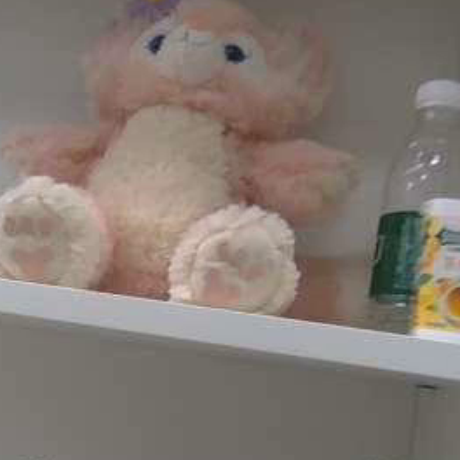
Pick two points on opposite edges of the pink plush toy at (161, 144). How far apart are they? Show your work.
Actual size ≈ 22.1 cm
Edge pixels: (42, 128), (353, 170)
Size in pixels = sqrt((353 - 42)^2 + (170 - 128)^2) = 314 px
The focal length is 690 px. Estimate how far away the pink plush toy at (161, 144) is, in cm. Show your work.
Depth = focal length * actual size / size in pixels = 690 * 22.1 / 314 = 48.6 cm
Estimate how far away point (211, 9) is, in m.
0.492
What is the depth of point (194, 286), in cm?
37.6
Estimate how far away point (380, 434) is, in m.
0.559
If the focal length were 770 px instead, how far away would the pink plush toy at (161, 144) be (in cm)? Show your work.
Depth = focal length * actual size / size in pixels = 770 * 22.1 / 314 = 54.2 cm
